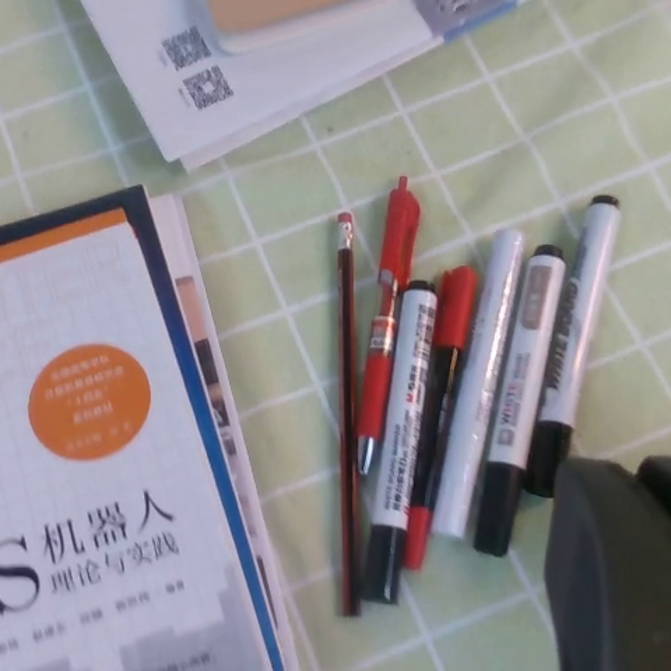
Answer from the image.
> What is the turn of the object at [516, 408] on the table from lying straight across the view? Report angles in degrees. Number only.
75
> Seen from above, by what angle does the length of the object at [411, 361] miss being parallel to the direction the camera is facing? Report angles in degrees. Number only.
8
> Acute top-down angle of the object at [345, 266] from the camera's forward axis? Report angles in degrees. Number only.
1
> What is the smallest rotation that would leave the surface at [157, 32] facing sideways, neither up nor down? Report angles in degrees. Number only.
88
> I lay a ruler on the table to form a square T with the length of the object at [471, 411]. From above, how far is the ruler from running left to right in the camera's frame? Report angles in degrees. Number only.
14
